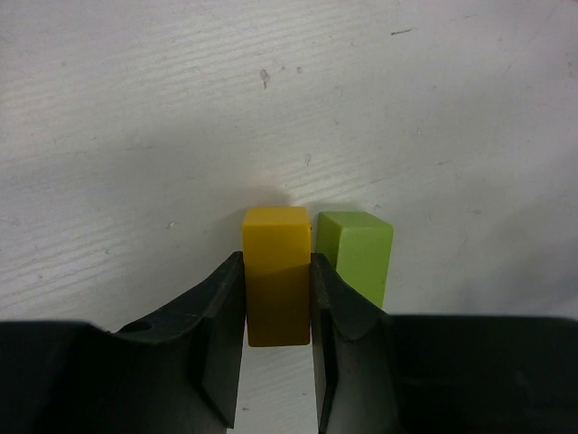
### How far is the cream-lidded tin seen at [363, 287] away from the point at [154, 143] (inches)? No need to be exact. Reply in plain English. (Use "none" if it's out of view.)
none

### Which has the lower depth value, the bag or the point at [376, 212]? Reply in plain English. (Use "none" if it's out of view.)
none

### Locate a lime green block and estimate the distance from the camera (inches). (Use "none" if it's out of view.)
[357, 253], 6 inches

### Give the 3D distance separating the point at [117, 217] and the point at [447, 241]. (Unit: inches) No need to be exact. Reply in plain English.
Roughly 6 inches.

